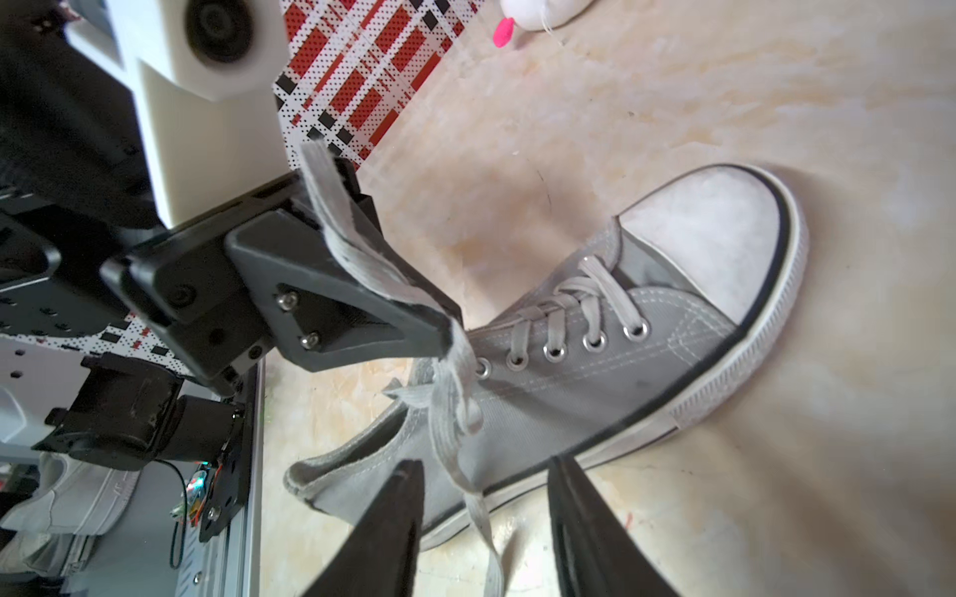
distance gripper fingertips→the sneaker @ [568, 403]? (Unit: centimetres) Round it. 6
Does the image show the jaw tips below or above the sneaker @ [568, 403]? below
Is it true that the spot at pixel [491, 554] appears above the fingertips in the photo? no
